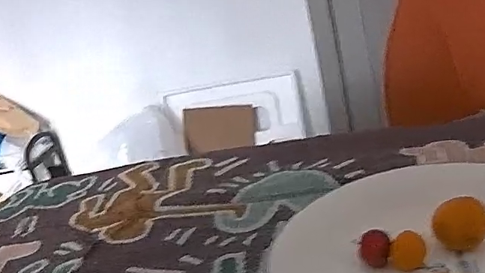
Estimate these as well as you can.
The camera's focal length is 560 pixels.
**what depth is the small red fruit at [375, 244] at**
354 mm

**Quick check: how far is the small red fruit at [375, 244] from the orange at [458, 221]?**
56 mm

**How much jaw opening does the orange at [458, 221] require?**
36 mm

